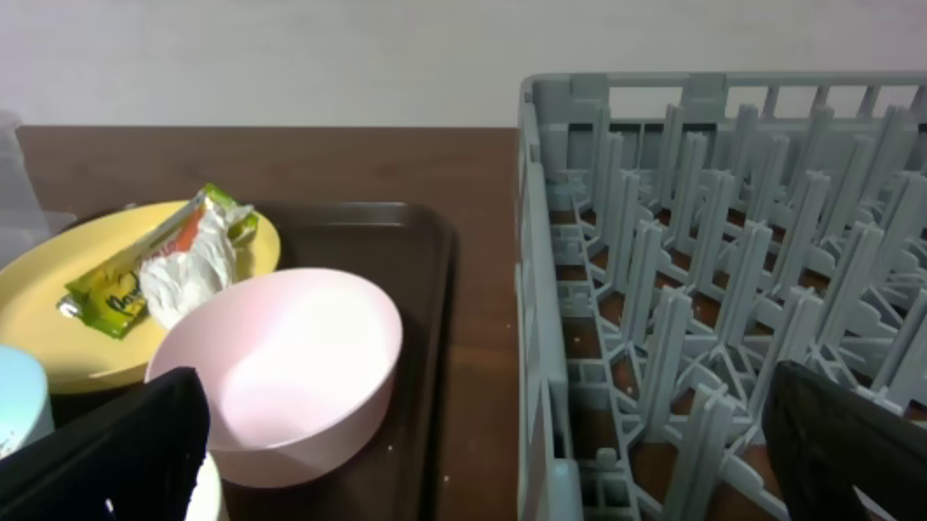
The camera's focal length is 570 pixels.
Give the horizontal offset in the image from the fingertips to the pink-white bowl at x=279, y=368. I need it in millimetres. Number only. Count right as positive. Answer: -107
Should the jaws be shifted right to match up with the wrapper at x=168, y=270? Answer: No
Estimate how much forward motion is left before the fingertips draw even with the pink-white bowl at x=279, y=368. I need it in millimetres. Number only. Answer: 172
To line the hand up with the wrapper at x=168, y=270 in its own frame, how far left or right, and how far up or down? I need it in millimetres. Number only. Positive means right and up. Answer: [-191, -108]
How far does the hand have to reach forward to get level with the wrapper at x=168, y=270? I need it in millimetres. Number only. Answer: 227
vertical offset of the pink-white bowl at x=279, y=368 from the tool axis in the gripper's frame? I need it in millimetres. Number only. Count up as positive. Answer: -136
